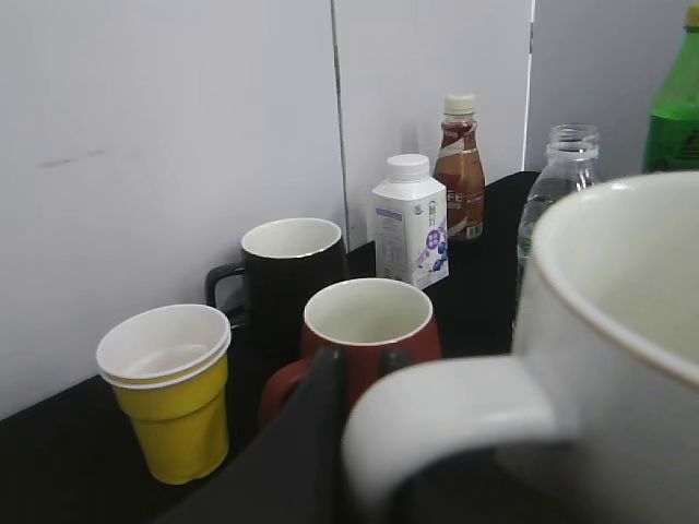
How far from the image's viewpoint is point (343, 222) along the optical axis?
1.932 ft

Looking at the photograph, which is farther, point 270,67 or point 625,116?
point 625,116

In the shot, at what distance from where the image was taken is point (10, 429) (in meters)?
0.371

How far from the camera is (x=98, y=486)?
1.053ft

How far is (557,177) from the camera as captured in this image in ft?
1.155

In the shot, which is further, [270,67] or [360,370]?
[270,67]

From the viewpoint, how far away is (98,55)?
1.252 ft

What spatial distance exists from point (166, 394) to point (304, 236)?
20.1 centimetres

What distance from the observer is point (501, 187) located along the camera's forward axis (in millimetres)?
788

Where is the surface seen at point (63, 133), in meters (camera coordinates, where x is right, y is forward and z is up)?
(-0.199, 0.378, 0.077)

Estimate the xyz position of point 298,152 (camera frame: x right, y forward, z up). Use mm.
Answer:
(-50, 525, 90)

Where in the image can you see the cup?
(627, 328)

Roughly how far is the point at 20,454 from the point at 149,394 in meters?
0.135

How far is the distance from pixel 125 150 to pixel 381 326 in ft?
0.773

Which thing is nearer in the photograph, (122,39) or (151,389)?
(151,389)

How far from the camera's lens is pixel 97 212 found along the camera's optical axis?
40.7cm

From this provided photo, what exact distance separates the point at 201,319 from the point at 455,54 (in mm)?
489

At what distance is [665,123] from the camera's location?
1.511 ft
